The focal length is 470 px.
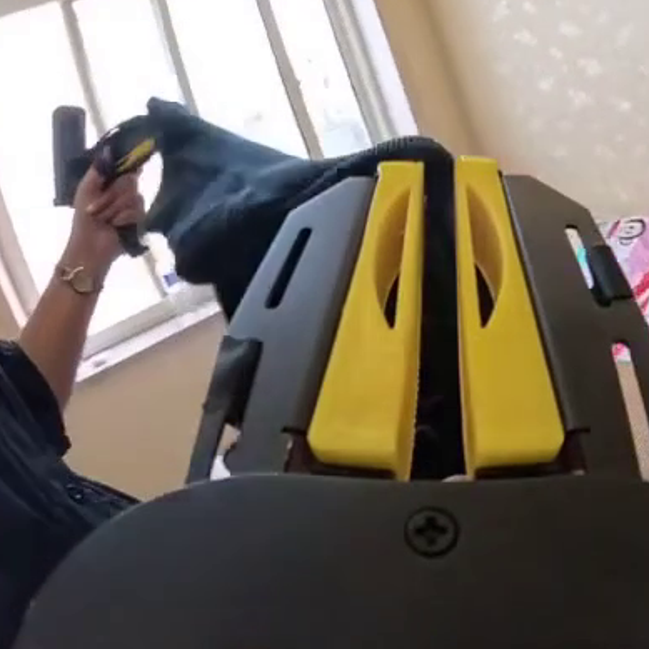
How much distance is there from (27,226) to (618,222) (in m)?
2.763

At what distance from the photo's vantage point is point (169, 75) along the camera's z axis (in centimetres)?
205.5

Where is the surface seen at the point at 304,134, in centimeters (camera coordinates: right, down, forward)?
(-13.1, -99.1, 235.8)

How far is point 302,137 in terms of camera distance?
2.373 meters

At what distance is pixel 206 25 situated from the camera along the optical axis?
2.067 meters

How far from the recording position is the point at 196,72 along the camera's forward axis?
6.893 feet

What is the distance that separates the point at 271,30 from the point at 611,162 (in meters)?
1.919

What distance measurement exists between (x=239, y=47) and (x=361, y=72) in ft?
2.411

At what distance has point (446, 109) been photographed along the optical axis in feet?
7.902

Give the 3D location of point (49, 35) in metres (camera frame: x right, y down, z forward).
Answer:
(-1.412, -1.231, 1.795)

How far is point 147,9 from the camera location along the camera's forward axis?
6.366ft

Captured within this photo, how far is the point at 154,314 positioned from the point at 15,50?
1.409 m

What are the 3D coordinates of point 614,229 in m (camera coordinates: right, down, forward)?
(1.340, -0.377, 1.867)

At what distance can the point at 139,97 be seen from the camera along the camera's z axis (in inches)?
77.01

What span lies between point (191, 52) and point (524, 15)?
5.623 feet

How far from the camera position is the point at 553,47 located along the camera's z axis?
1724 mm

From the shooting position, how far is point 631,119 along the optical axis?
159.8 centimetres

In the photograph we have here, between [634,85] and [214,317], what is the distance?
6.918ft
